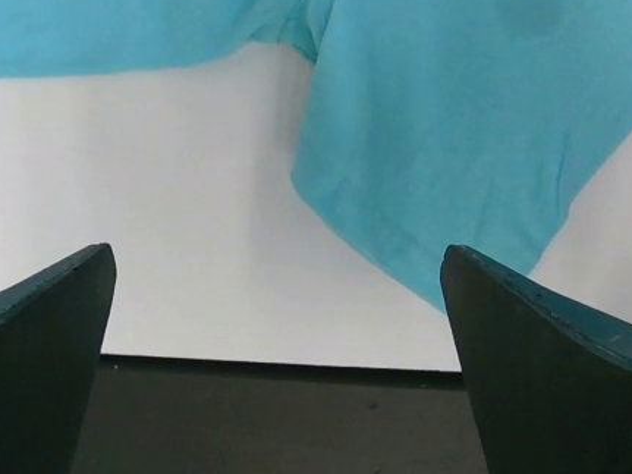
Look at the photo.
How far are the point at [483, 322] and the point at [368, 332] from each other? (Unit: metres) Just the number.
0.153
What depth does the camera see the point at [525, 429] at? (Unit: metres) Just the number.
0.108
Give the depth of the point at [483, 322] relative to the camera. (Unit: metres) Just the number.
0.128
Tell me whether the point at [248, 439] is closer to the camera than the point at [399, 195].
No
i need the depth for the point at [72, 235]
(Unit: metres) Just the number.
0.291
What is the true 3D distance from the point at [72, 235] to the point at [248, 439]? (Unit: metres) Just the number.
0.138
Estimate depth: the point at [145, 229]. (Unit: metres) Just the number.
0.283
